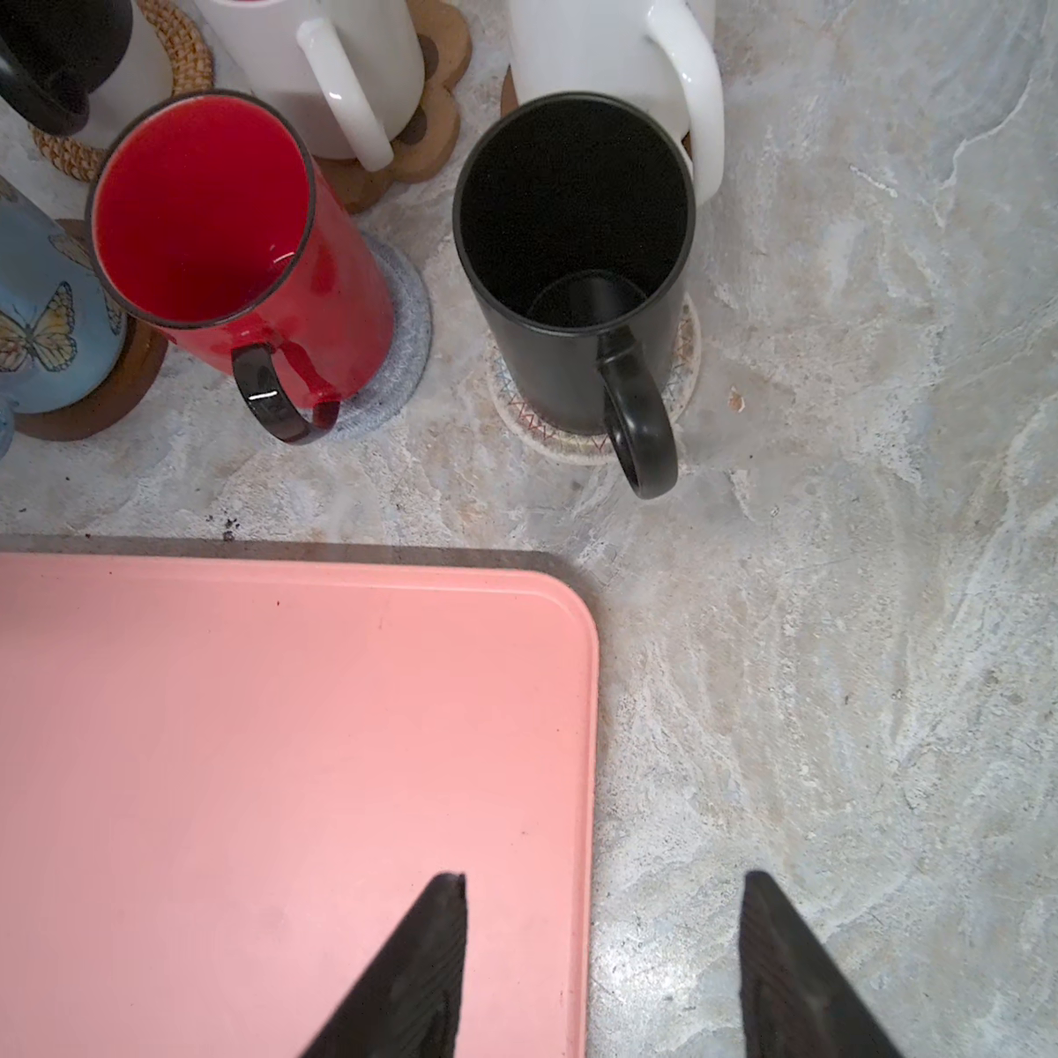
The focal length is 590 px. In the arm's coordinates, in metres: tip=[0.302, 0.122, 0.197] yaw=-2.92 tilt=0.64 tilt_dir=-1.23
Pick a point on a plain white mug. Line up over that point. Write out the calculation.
Plain white mug: at (595, 44)
Going straight down, the gripper lands at: (619, 753)
Error right in the picture ≈ -0.004 m
Error up in the picture ≈ 0.264 m
Picture right, in the arm's axes = (cos(yaw), sin(yaw)) = (cos(-2.92), sin(-2.92)) = (-0.976, -0.220)
Picture up, in the arm's axes = (-sin(yaw), cos(yaw)) = (0.220, -0.976)
Move = error right × picture right + error up × picture up = -0.004 × (-0.976, -0.220) + 0.264 × (0.220, -0.976) = (0.062, -0.257) m
Target = tip + move = (0.302, 0.122) + (0.062, -0.257) = (0.364, -0.135) m
Distance to move = √(0.062² + (-0.257)²) = 0.264 m
Already lined up (within 0.02 m)? 0.264 ≥ 0.02, so no
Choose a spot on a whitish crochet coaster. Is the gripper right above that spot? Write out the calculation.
Whitish crochet coaster: at (553, 435)
Going straight down, the gripper lands at: (619, 753)
Error right in the picture ≈ -0.031 m
Error up in the picture ≈ 0.141 m
Picture right, in the arm's axes = (cos(yaw), sin(yaw)) = (cos(-2.92), sin(-2.92)) = (-0.976, -0.220)
Picture up, in the arm's axes = (-sin(yaw), cos(yaw)) = (0.220, -0.976)
Move = error right × picture right + error up × picture up = -0.031 × (-0.976, -0.220) + 0.141 × (0.220, -0.976) = (0.061, -0.131) m
Target = tip + move = (0.302, 0.122) + (0.061, -0.131) = (0.363, -0.009) m
Distance to move = √(0.061² + (-0.131)²) = 0.145 m
Lined up (within 0.02 m)? 0.145 ≥ 0.02, so no
